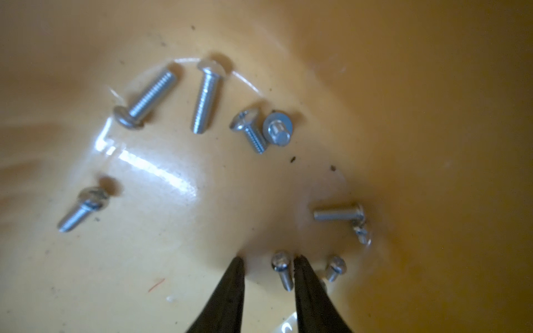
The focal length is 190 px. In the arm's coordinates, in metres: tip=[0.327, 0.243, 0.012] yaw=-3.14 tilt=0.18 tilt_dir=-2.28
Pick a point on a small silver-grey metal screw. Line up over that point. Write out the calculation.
Small silver-grey metal screw: pixel (213, 71)
Spot straight below the gripper: (267, 268)
Error right in the picture ≈ -0.019 m
Error up in the picture ≈ 0.087 m
Picture right, in the arm's axes = (cos(yaw), sin(yaw)) = (cos(-3.14), sin(-3.14)) = (-1.000, -0.002)
Picture up, in the arm's axes = (-sin(yaw), cos(yaw)) = (0.002, -1.000)
Move = error right × picture right + error up × picture up = -0.019 × (-1.000, -0.002) + 0.087 × (0.002, -1.000) = (0.019, -0.087) m
Goal = tip + move = (0.327, 0.243) + (0.019, -0.087) = (0.346, 0.156) m
Distance to move = √(0.019² + (-0.087)²) = 0.089 m
Lined up to begin with (within 0.02 m)? 0.089 ≥ 0.02, so no
